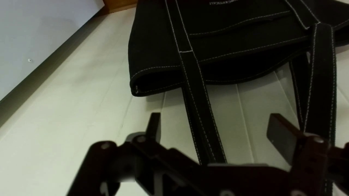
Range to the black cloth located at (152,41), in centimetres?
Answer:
About 39.2 centimetres
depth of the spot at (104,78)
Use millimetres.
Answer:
About 613 millimetres
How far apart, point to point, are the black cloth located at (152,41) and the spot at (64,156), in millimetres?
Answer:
About 299 millimetres
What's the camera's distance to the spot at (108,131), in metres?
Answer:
About 0.432 metres
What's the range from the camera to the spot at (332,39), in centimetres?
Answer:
About 30.7 centimetres
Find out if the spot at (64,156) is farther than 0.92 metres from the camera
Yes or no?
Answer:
No
